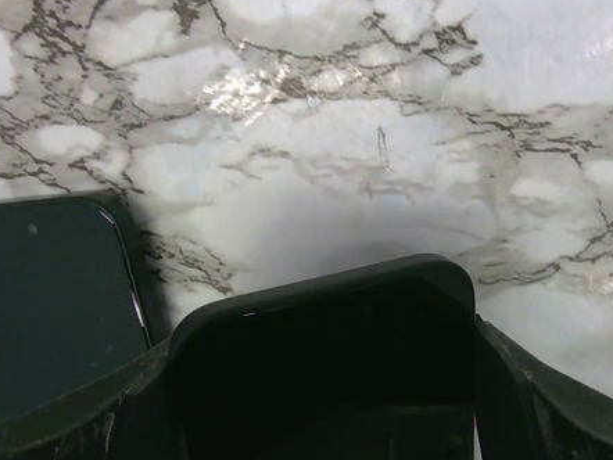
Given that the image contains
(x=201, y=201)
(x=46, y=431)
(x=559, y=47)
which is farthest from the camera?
(x=201, y=201)

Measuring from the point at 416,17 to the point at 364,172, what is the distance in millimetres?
40

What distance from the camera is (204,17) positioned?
0.475 ft

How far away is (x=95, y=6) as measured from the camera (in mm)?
152

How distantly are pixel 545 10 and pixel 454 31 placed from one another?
0.83 inches

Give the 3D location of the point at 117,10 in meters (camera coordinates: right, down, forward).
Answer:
(-0.049, -0.057, 0.150)

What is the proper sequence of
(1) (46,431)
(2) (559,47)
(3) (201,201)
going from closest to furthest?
1. (1) (46,431)
2. (2) (559,47)
3. (3) (201,201)

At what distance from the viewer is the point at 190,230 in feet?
0.53

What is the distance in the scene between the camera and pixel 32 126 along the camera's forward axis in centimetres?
16.6

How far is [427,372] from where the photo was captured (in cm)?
13.5

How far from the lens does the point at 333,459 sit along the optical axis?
0.443 ft

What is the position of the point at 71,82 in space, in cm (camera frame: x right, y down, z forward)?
(-6.4, -4.0, 15.9)

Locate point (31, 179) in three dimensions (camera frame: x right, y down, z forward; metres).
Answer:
(-0.081, -0.015, 0.170)

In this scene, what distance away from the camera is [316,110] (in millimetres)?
143

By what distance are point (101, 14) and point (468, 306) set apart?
0.12 m

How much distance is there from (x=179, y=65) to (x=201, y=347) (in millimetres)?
75

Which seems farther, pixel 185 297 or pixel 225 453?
pixel 185 297

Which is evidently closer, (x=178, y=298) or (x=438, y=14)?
(x=438, y=14)

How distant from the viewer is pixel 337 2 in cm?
13.5

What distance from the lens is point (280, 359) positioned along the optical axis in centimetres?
12.3

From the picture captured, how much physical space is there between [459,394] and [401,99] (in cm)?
7.8

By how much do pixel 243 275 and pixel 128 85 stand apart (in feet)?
0.20

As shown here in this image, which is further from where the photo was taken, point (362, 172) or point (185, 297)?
point (185, 297)
